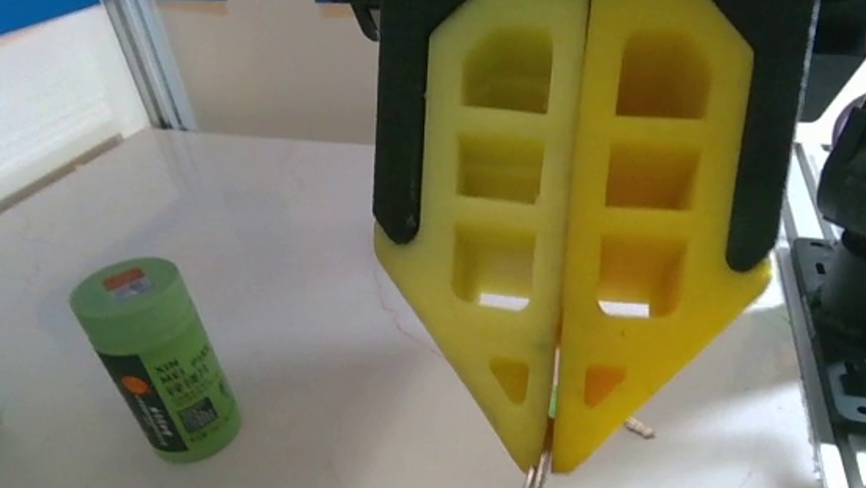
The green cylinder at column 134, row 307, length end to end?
11.4 centimetres

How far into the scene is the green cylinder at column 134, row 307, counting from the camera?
28.8 centimetres

